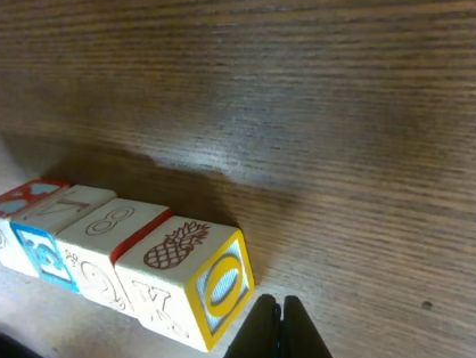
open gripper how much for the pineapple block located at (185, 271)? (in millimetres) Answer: 42
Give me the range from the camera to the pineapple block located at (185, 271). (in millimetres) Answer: 108
